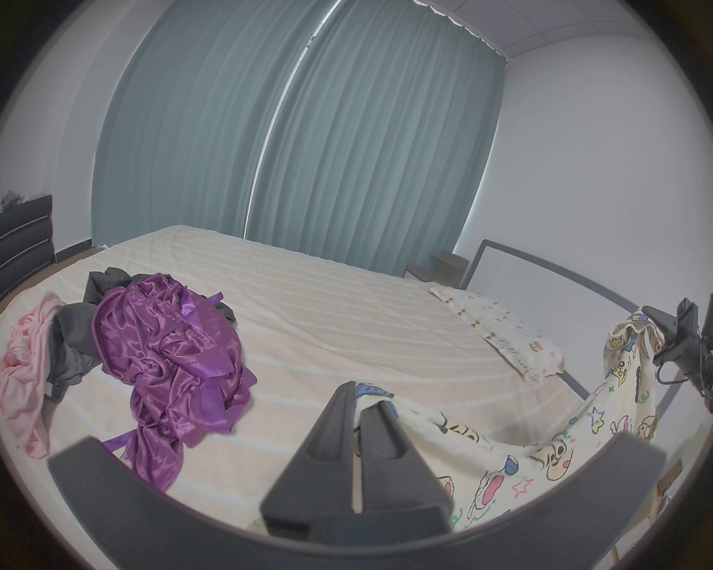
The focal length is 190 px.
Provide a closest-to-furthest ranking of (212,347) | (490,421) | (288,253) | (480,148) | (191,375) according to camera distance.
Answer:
(191,375)
(212,347)
(490,421)
(288,253)
(480,148)

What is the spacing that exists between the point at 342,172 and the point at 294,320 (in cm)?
107.5

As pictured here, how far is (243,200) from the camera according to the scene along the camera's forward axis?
1.09 m

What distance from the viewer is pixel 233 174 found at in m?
1.01

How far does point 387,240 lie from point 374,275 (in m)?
0.47

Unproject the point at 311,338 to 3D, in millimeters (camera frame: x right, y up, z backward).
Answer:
(-100, -122, -422)

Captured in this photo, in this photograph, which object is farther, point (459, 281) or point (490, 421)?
point (459, 281)

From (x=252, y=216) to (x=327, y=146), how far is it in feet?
2.21

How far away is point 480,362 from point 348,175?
125.6 cm

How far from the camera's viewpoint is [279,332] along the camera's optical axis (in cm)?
40.5

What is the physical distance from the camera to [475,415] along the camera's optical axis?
318 mm

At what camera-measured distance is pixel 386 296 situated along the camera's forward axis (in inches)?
32.50

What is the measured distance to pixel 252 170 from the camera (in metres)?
1.03

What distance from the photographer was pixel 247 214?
1140 mm

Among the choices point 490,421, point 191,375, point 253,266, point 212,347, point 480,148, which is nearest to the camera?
point 191,375

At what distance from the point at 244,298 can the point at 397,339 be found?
1.449 feet

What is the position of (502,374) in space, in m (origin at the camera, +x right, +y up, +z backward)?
(0.479, -0.290, -0.491)

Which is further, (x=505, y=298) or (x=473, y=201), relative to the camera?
(x=473, y=201)

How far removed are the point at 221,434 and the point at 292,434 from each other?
0.10 meters

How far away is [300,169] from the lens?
109.4cm

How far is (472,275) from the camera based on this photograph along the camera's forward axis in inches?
50.78

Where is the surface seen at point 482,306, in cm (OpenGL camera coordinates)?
(63.4, -10.7, -84.6)

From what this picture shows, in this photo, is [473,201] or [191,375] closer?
[191,375]
